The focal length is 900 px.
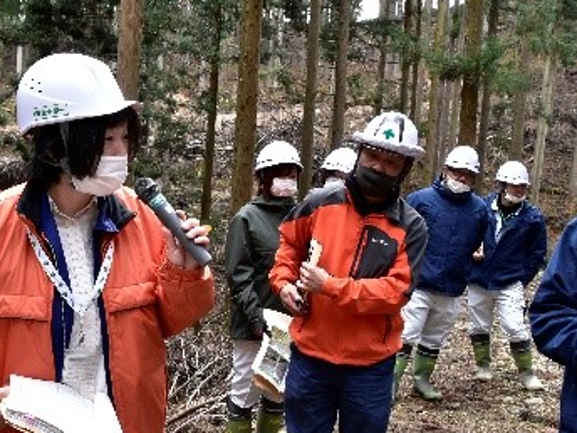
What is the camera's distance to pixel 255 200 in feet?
19.7

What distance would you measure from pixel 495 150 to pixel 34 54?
19.6m

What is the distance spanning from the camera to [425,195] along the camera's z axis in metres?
8.39

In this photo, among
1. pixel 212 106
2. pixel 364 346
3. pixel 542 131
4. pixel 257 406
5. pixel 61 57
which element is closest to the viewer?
pixel 61 57

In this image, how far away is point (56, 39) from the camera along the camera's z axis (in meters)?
16.1

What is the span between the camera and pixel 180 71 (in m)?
19.9

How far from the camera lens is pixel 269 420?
6.25 m

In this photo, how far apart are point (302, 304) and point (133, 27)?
20.8ft

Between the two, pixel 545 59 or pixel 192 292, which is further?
pixel 545 59

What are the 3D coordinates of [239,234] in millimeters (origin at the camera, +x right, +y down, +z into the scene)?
(-325, 115, 5874)

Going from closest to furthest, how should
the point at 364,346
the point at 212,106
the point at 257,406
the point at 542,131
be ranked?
the point at 364,346 < the point at 257,406 < the point at 212,106 < the point at 542,131

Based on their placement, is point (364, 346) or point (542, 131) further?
point (542, 131)

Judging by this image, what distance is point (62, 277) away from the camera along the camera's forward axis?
9.33ft

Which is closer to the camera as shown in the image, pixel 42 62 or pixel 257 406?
pixel 42 62

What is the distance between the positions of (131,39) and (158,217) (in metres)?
7.55

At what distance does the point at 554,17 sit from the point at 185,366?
1753cm

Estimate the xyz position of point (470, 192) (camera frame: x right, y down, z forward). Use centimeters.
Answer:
(161, -21, 817)

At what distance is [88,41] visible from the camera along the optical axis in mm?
16218

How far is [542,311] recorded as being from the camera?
11.2 ft

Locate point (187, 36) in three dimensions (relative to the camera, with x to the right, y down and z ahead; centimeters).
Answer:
(-213, -376, 1881)

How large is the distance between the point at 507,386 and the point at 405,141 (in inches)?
229

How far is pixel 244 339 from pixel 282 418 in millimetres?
856

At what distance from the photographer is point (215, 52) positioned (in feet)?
54.9
